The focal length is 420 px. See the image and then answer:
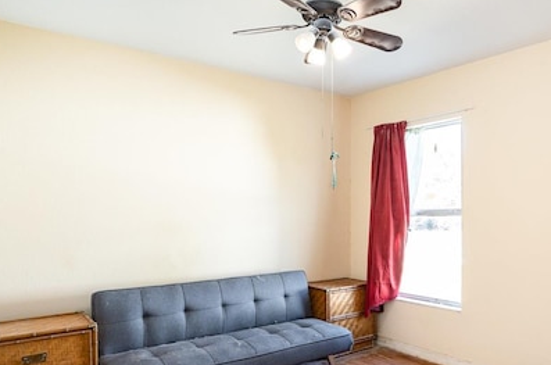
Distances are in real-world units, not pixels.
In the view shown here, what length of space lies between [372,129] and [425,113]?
647mm

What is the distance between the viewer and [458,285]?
3.37m

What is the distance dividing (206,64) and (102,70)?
79 centimetres

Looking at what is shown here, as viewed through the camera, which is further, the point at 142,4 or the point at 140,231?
the point at 140,231

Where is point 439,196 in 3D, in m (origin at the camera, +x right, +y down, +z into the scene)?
(1.46, 0.12, 3.61)

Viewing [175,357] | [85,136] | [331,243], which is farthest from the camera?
[331,243]

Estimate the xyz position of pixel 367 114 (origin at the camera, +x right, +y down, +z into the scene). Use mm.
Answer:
(957, -696, 4343)

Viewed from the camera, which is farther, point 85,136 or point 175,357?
point 85,136

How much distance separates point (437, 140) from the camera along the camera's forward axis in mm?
3656

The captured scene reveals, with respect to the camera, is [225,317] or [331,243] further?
[331,243]

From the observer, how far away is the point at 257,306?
137 inches

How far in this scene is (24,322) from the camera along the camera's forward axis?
9.16 ft

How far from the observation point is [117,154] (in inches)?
131

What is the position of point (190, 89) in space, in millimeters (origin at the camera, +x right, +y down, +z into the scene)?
(-658, -742, 3656)

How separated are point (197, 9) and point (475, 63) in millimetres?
2145

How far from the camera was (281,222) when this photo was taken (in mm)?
4032

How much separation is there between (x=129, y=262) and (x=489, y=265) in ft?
9.01

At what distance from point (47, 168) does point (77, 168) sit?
17cm

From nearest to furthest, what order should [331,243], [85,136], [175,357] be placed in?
[175,357] → [85,136] → [331,243]

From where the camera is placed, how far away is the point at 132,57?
3434 millimetres

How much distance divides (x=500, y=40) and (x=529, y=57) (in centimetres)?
29

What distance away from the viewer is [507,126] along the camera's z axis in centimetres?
305

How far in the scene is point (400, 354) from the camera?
370 cm
